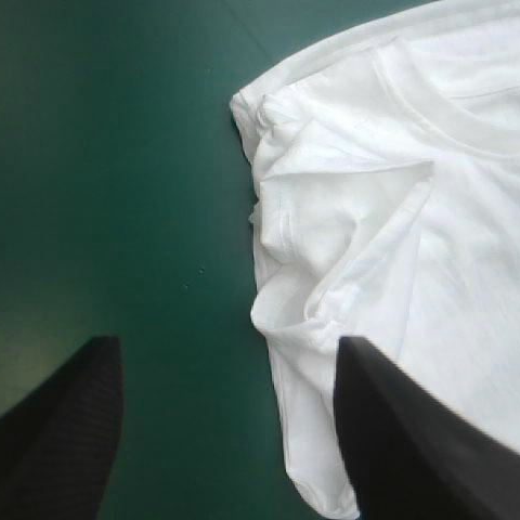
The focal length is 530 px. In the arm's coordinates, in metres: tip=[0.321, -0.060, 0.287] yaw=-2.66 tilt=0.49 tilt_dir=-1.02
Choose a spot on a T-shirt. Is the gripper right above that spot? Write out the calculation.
T-shirt: at (410, 145)
Going straight down, the gripper lands at: (242, 325)
Gap right in the picture: about 0.107 m
Gap up in the picture: about 0.108 m
Picture right, in the arm's axes = (cos(yaw), sin(yaw)) = (cos(-2.66), sin(-2.66)) = (-0.886, -0.463)
Picture up, in the arm's axes = (-sin(yaw), cos(yaw)) = (0.463, -0.886)
Move = gap right * picture right + gap up * picture up = 0.107 * (-0.886, -0.463) + 0.108 * (0.463, -0.886) = (-0.045, -0.145) m
Target = tip + move = (0.321, -0.060) + (-0.045, -0.145) = (0.276, -0.205) m
Length of the move = sqrt((-0.045)^2 + (-0.145)^2) = 0.152 m
Lined up (within 0.02 m)? 0.152 >= 0.02, so no
